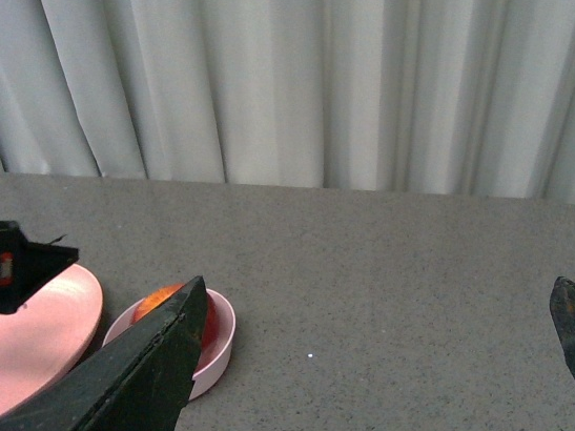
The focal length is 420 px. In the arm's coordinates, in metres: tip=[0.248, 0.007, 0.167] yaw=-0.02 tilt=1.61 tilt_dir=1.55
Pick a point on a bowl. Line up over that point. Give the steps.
Bowl: at (217, 341)
Going straight down, the gripper lands: below the picture
Offset right in the picture ≈ -0.133 m
Offset up in the picture ≈ 0.221 m
Picture right, in the arm's axes = (cos(yaw), sin(yaw)) = (cos(-0.02), sin(-0.02)) = (1.000, -0.020)
Picture up, in the arm's axes = (-sin(yaw), cos(yaw)) = (0.020, 1.000)
Move = offset right × picture right + offset up × picture up = -0.133 × (1.000, -0.020) + 0.221 × (0.020, 1.000) = (-0.129, 0.224) m
New position = tip + move = (0.248, 0.007) + (-0.129, 0.224) = (0.119, 0.231) m
Length of the move = √((-0.129)² + 0.224²) = 0.258 m
Lined up before moving (within 0.02 m)? 0.258 ≥ 0.02, so no
